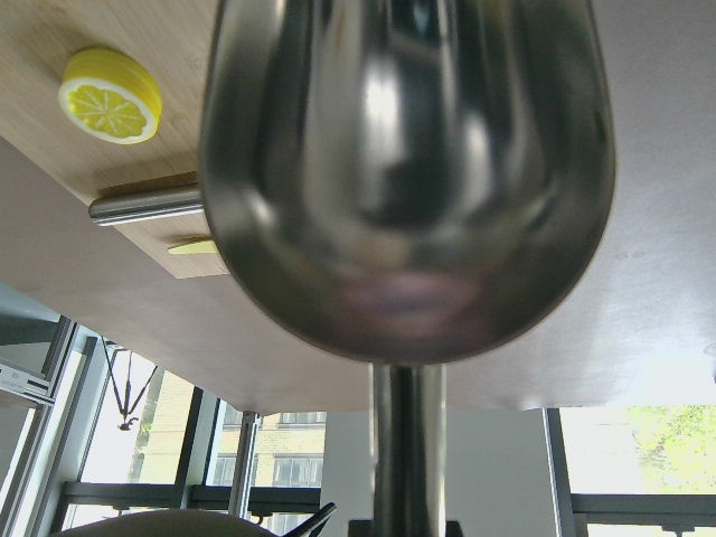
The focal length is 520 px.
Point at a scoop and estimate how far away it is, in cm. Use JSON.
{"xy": [406, 170], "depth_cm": 8.3}
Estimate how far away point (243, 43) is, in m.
0.090
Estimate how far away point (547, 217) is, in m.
0.095
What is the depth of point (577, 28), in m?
0.127
